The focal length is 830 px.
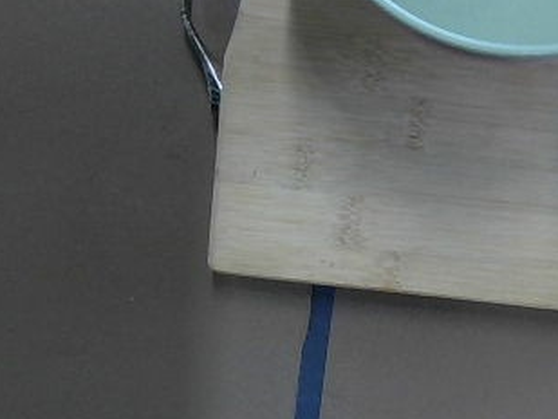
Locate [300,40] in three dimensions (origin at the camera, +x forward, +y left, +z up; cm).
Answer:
(30.4, -0.8, 6.1)

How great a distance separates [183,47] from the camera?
1.050 ft

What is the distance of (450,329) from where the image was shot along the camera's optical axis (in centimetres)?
31.8

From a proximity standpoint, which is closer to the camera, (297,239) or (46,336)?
(297,239)

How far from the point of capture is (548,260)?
0.304 m

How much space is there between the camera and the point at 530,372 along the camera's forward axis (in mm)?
316

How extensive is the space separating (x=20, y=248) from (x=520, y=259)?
0.191m

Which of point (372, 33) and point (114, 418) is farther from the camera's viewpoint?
point (114, 418)

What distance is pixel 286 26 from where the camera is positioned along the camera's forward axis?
0.304 meters

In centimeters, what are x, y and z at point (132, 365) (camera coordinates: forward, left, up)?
(33.1, 5.7, -6.1)

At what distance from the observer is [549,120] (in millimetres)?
299

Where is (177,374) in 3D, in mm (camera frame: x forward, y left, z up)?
(330, 39, -65)

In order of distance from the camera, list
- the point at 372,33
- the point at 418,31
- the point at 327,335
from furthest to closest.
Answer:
the point at 327,335, the point at 372,33, the point at 418,31

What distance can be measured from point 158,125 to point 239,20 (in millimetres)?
51

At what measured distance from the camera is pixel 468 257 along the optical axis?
306 mm

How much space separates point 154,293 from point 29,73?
0.310 feet

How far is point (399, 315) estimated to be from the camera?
0.319 meters

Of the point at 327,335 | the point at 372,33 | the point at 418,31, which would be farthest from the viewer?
the point at 327,335

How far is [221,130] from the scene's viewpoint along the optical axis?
31.0 cm

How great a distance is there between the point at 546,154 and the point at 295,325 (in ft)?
0.378

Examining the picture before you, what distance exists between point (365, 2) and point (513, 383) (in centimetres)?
15.5

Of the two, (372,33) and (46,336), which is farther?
(46,336)
